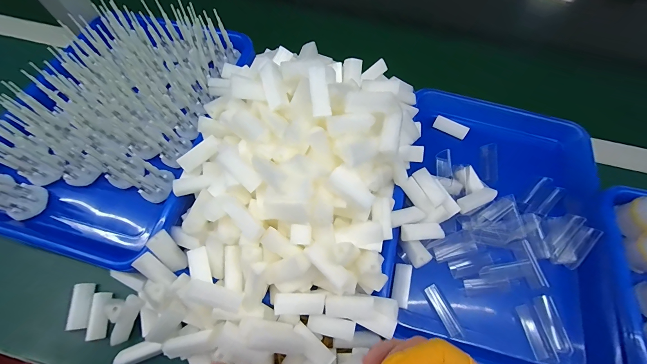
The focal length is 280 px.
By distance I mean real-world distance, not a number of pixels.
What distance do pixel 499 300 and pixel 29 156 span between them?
1.843ft

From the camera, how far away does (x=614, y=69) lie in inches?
57.27

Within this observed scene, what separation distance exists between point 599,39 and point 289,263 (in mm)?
2028

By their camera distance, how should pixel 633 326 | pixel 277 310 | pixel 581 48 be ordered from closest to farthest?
1. pixel 277 310
2. pixel 633 326
3. pixel 581 48

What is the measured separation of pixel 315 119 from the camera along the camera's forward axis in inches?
10.24

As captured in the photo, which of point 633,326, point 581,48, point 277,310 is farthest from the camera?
point 581,48

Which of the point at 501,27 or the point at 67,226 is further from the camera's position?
the point at 501,27

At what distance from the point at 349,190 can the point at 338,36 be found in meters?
1.43

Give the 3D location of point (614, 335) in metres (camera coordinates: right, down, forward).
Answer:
(0.302, 0.159, 0.294)

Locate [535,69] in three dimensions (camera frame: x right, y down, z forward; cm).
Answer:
(121.1, -64.2, 162.0)

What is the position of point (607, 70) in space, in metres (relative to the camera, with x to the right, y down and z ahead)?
(1.476, -0.580, 1.473)

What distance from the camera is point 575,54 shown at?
1524 mm

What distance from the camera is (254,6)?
124.7cm

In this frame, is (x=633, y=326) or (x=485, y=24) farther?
(x=485, y=24)

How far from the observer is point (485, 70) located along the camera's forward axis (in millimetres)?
1646

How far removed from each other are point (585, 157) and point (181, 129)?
1.733 ft

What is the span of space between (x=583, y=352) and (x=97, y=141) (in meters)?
0.59

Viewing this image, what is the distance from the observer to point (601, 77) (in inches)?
58.79

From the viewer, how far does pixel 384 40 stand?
1.56 meters

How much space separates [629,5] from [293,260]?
205.1 centimetres

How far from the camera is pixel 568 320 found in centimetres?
31.7

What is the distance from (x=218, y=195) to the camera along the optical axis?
0.27 metres

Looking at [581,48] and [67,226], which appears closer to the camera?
[67,226]
